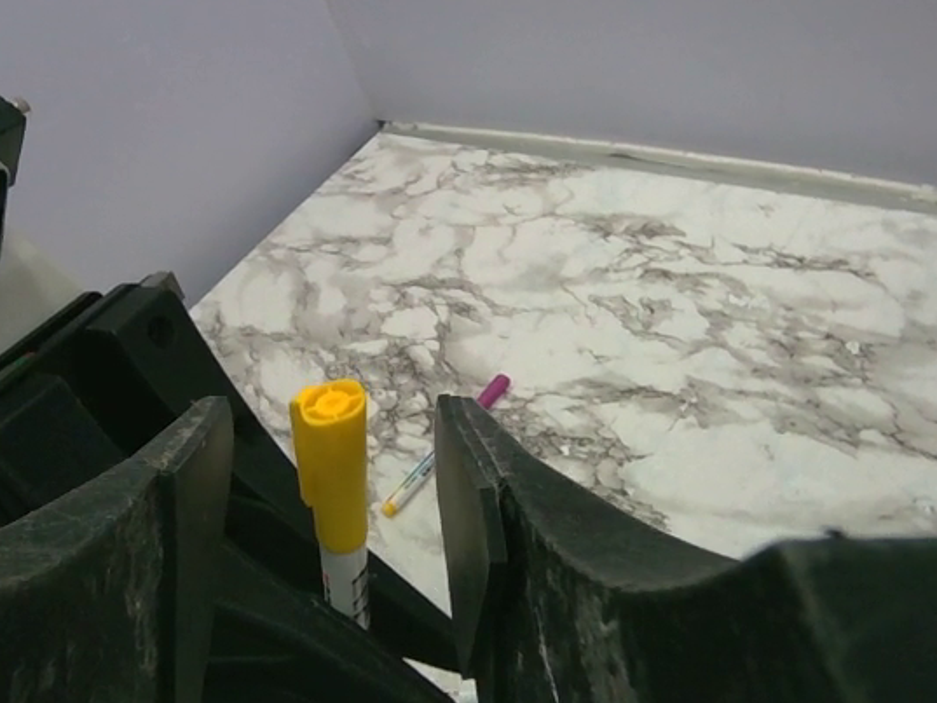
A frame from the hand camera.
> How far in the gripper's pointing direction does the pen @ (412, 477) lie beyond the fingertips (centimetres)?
about 18.5 cm
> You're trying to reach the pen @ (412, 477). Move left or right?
right
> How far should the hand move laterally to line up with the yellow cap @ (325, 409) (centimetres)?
0.1 cm left
